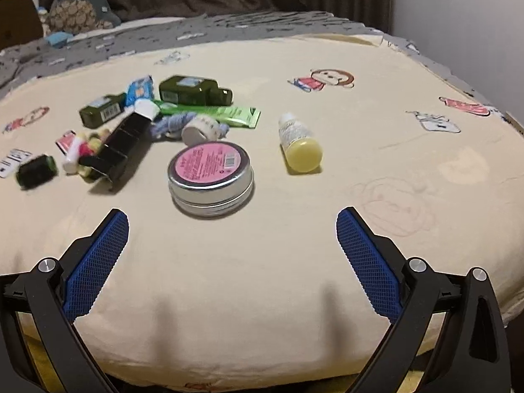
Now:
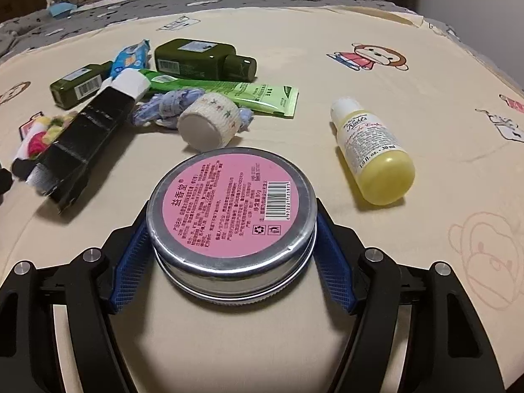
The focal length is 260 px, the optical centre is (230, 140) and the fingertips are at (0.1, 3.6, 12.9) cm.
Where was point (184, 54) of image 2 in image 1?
[180, 88]
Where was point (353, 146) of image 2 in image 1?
[284, 139]
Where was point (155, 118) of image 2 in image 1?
[165, 132]
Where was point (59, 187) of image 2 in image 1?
[112, 172]
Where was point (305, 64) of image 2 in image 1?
[269, 90]
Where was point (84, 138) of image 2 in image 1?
[124, 143]
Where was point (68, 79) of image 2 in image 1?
[94, 106]
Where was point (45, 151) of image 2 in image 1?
[99, 151]
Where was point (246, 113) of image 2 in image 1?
[224, 126]
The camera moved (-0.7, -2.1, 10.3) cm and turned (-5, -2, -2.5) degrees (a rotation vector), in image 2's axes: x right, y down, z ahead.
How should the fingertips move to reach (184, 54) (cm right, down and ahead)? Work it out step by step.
Match in image 1: (180, 88)
Lens distortion: small
Without the rotation = (180, 88) rotated by (5, 2, 2.5) degrees = (191, 62)
Shift in y = 62 - 54 = 8 px, too small to triangulate
Depth ≈ 23.7 cm
Right of the camera ≈ -4.4 cm
Down from the camera ≈ -8.2 cm
From the fingertips = (right, down, depth) - fingertips = (-4.4, -8.2, 23.7) - (0.1, 3.6, 12.9) = (-4.5, -11.8, 10.8) cm
Between the fingers? no
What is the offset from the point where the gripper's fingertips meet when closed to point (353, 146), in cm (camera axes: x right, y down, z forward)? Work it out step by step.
Match in image 1: (284, 139)
Lens distortion: too large to triangulate
Depth ≈ 12.5 cm
Right of the camera ≈ 6.4 cm
Down from the camera ≈ 0.3 cm
From the fingertips = (right, down, depth) - fingertips = (6.4, 0.3, 12.5) - (0.1, 3.6, 12.9) = (6.3, -3.3, -0.4) cm
Between the fingers? no
